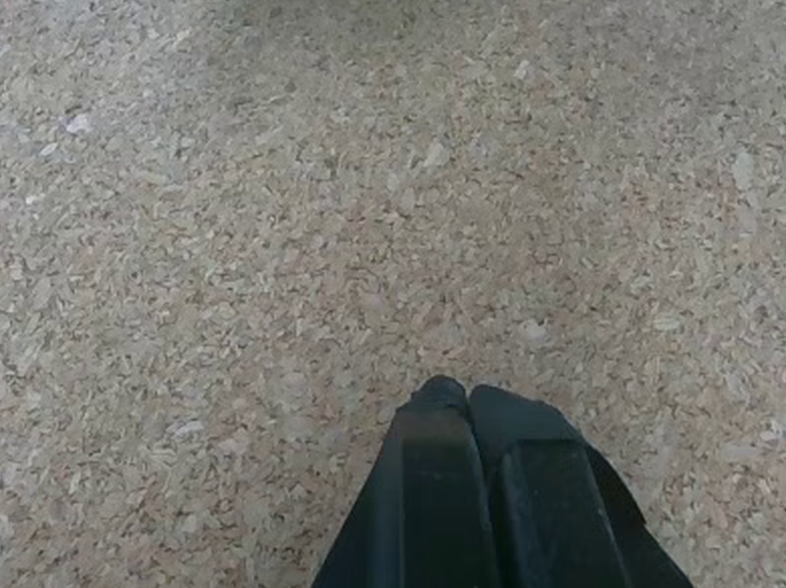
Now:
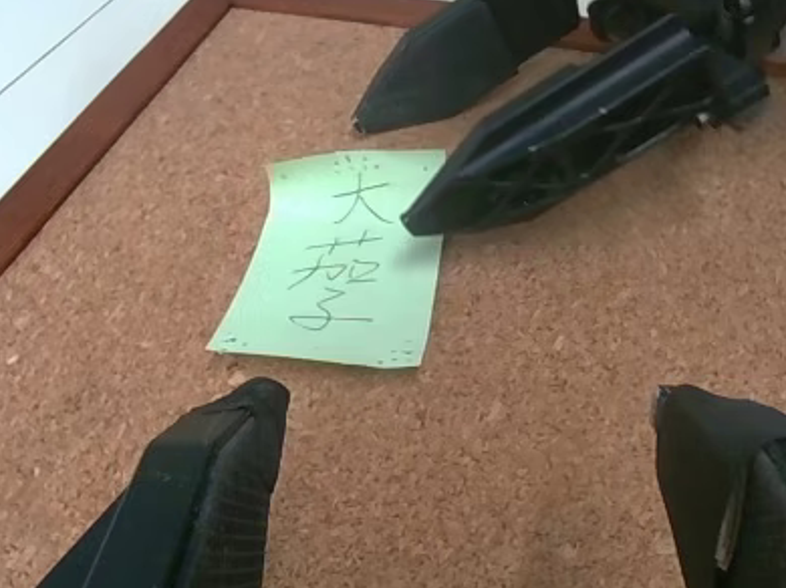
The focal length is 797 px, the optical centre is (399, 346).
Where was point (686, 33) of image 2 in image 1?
out of view
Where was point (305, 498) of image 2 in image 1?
[168, 269]
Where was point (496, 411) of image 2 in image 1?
[434, 155]
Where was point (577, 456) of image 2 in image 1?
[543, 207]
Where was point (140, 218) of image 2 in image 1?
out of view
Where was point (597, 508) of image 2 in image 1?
[570, 272]
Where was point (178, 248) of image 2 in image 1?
out of view
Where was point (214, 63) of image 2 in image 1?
out of view
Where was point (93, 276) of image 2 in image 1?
out of view
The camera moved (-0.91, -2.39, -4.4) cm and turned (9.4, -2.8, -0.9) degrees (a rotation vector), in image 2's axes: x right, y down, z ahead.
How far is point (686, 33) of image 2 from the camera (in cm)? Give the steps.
Same point in image 1: out of view, so can't triangulate
Depth ≈ 17.7 cm
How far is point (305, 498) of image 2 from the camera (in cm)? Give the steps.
Same point in image 1: (168, 269)
Lens distortion: small
Without the rotation = (168, 269) rotated by (-9.4, 2.8, 0.9) degrees = (210, 397)
Disparity in y = 397 - 498 = -101 px
Pixels from centre = 397 - 346 = 51 px
Depth = (focal length · move down - pixels from centre · move ahead) / disparity = (797 · (-2.39) - 51 · (-4.4)) / (-101) = (-1904.83 - (-224.4)) / (-101) = -1680.43 / (-101) = 16.6 cm
